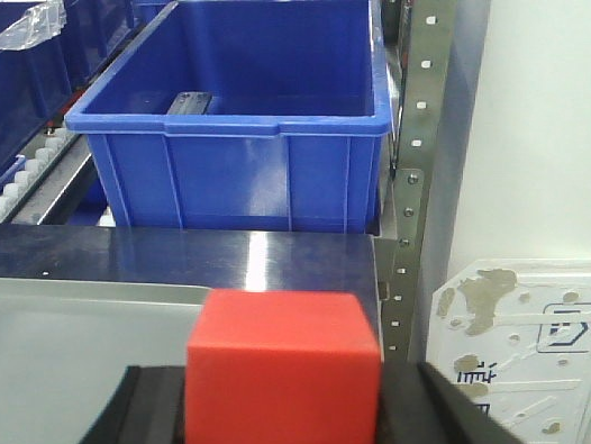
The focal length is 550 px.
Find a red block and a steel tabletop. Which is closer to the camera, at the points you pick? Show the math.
Red block: at (283, 398), depth ≈ 9.3 cm
Steel tabletop: at (300, 253), depth ≈ 61.7 cm
Compare the depths: 9.3 < 61.7
Closer: red block
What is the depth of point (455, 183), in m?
0.875
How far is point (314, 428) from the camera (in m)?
0.096
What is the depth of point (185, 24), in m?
0.963
